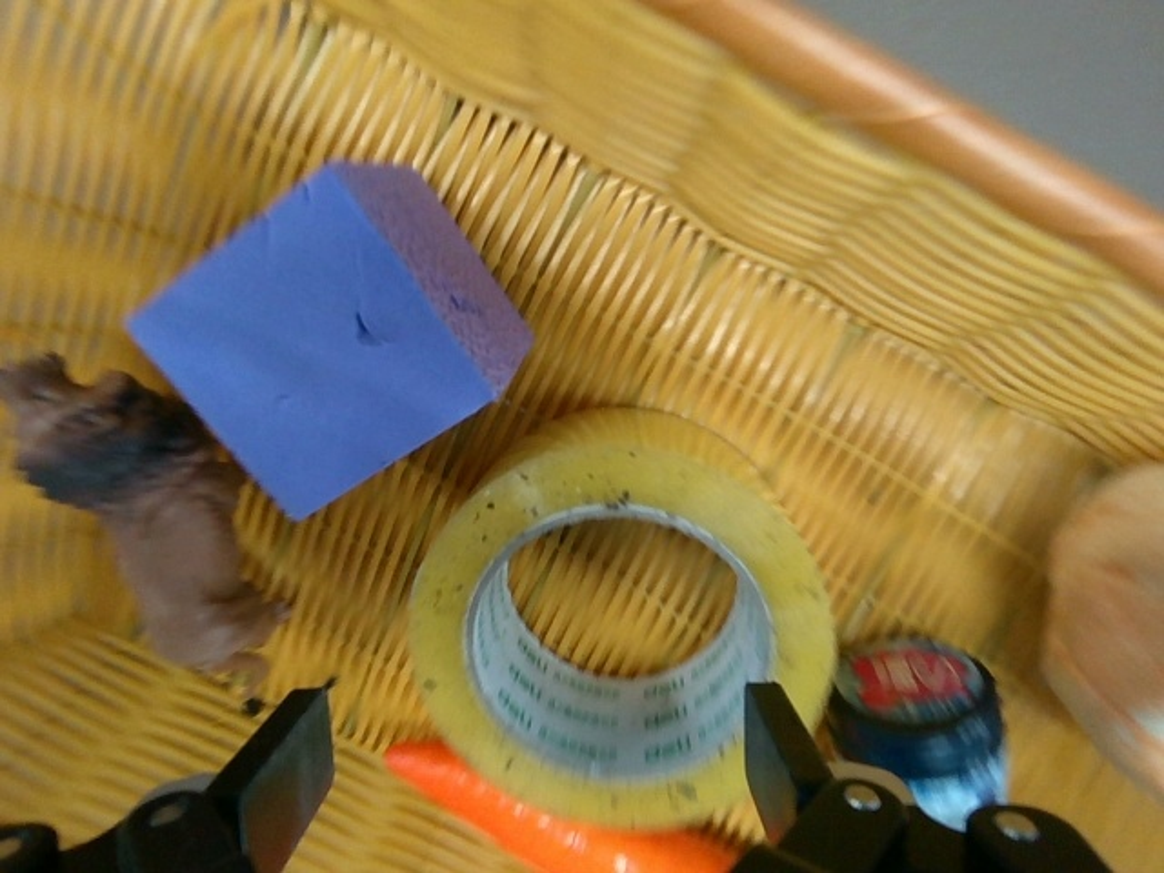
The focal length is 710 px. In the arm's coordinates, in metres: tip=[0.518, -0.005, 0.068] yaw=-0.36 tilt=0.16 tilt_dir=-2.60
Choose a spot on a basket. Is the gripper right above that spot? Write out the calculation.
Basket: pixel (766, 244)
Where the gripper would land: (569, 584)
Error right in the image ≈ 0.055 m
Error up in the image ≈ 0.102 m
Image right, in the arm's axes = (cos(yaw), sin(yaw)) = (cos(-0.36), sin(-0.36)) = (0.936, -0.352)
Image up, in the arm's axes = (-sin(yaw), cos(yaw)) = (0.352, 0.936)
Move = error right × image right + error up × image up = 0.055 × (0.936, -0.352) + 0.102 × (0.352, 0.936) = (0.087, 0.076) m
New position = tip + move = (0.518, -0.005) + (0.087, 0.076) = (0.605, 0.071) m
Length of the move = √(0.087² + 0.076²) = 0.116 m
Lined up (within 0.02 m)? 0.116 ≥ 0.02, so no
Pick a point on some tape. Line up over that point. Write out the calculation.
Tape: pixel (624, 753)
Where the gripper would land: (569, 584)
Error right in the image ≈ 0.019 m
Error up in the image ≈ -0.038 m
Image right, in the arm's axes = (cos(yaw), sin(yaw)) = (cos(-0.36), sin(-0.36)) = (0.936, -0.352)
Image up, in the arm's axes = (-sin(yaw), cos(yaw)) = (0.352, 0.936)
Move = error right × image right + error up × image up = 0.019 × (0.936, -0.352) + (-0.038) × (0.352, 0.936) = (0.004, -0.042) m
New position = tip + move = (0.518, -0.005) + (0.004, -0.042) = (0.522, -0.047) m
Length of the move = √(0.004² + (-0.042)²) = 0.042 m
Lined up already (within 0.02 m)? 0.042 ≥ 0.02, so no
